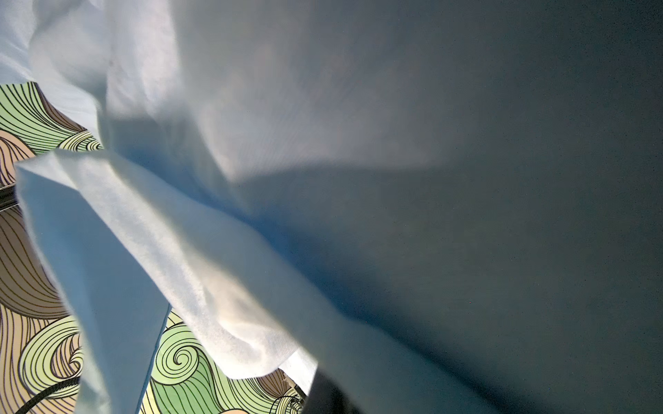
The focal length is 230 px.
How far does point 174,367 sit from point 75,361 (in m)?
0.21

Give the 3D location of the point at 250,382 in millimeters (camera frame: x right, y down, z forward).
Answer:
(-287, 534, 742)

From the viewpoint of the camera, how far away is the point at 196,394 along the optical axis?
67.3 cm

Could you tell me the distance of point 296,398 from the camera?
2.595ft

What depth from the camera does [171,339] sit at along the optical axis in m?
0.67

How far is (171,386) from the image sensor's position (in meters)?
0.65

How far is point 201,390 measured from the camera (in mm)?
680

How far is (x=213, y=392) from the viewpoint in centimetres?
69.4

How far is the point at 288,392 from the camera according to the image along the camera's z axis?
0.78 metres

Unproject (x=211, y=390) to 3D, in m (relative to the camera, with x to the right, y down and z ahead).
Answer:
(-0.382, 0.521, 0.692)

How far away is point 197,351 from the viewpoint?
693mm

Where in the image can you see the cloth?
[233,268]
